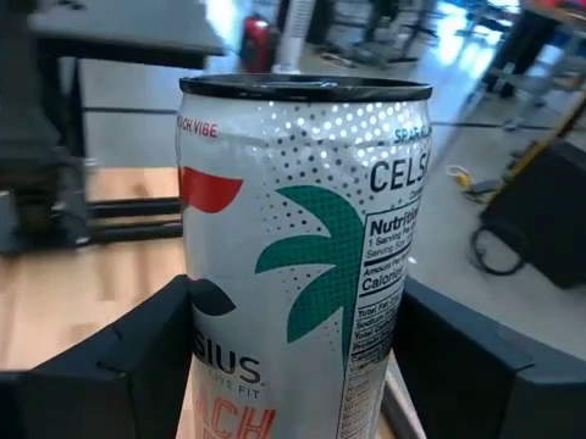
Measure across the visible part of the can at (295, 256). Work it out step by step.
Physical size ≈ 4.8 cm
Edge pixels: (184, 256), (407, 256)
Size in the image = 407 − 184 = 223 px
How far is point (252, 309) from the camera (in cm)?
7.9
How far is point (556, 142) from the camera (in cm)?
197.7
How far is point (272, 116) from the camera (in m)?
0.07
